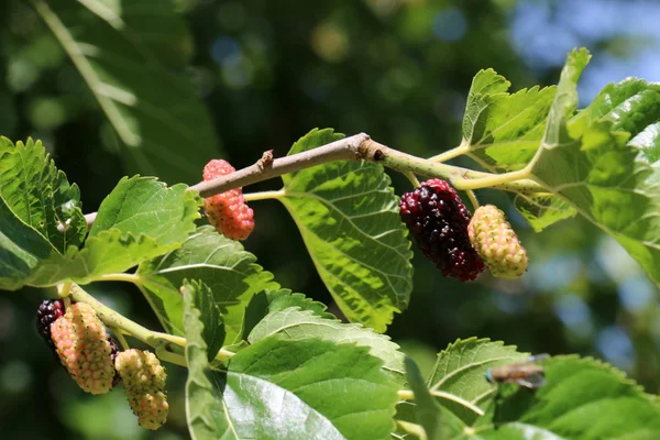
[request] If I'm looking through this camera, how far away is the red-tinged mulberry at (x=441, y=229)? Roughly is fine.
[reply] 26 cm.
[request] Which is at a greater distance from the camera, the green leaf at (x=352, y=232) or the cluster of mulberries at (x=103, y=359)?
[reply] The green leaf.
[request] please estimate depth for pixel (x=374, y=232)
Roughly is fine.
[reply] 29 cm.
